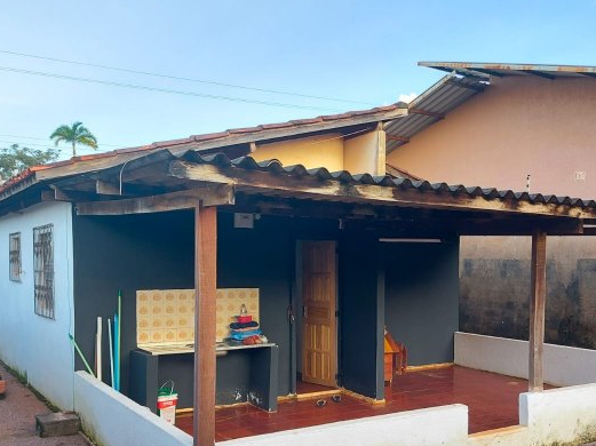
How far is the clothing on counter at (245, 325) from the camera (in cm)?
734.4
